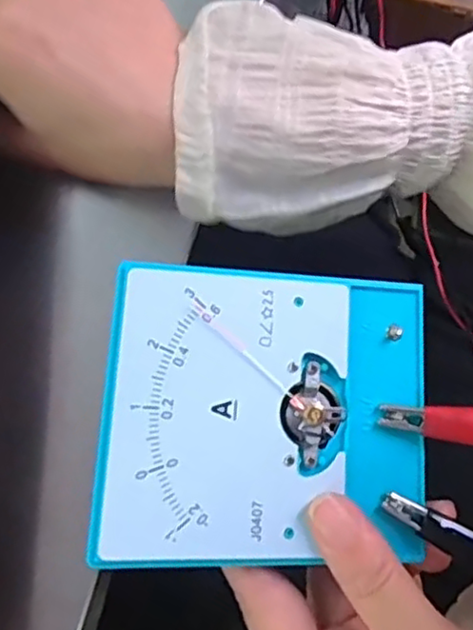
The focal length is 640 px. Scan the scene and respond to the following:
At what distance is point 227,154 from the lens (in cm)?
23.9

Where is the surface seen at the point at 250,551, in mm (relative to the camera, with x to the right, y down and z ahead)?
(5, 76, 220)

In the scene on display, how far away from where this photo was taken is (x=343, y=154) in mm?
240

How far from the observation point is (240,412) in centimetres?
22.5

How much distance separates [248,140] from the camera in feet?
0.776

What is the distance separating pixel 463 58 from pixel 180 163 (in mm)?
126

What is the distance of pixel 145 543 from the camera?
0.216 metres

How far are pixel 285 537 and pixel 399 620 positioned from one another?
0.141 feet

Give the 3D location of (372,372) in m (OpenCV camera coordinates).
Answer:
(0.050, 0.021, 0.236)

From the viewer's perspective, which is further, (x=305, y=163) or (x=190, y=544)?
(x=305, y=163)

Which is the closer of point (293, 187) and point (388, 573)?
point (388, 573)

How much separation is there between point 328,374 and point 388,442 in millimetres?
32

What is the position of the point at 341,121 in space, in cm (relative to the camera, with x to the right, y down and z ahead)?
(4.0, -7.4, 23.5)

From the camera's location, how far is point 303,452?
0.227m

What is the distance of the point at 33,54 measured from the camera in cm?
22.5

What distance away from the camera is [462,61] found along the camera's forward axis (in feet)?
0.817

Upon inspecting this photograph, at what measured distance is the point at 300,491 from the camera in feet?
0.739

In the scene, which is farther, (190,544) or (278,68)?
(278,68)

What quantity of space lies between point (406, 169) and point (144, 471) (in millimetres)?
153

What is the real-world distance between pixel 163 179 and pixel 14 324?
0.376 feet

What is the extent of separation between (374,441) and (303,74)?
14.0cm
